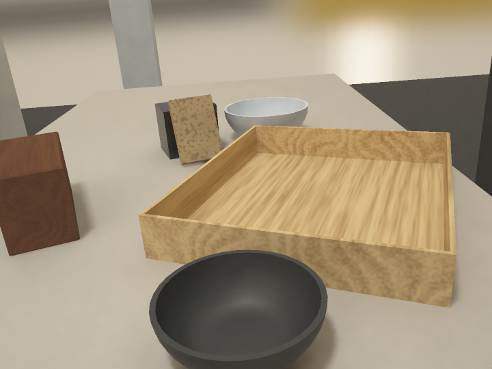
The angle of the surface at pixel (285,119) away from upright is 9°.
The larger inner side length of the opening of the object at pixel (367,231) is 8.7 inches.
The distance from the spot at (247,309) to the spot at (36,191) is 7.1 inches.
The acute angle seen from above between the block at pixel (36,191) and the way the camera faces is 21°.
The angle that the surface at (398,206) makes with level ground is 0°.
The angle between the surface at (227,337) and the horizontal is 0°.
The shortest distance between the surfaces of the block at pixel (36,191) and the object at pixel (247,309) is 5.3 inches.
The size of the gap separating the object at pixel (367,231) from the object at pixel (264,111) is 0.5 inches.
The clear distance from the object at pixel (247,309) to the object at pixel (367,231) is 0.7 inches.
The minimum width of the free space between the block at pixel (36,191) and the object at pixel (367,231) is 2.6 inches.
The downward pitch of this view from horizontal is 23°.
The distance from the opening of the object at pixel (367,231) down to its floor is 1.2 inches.
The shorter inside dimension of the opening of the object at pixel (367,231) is 7.5 inches.
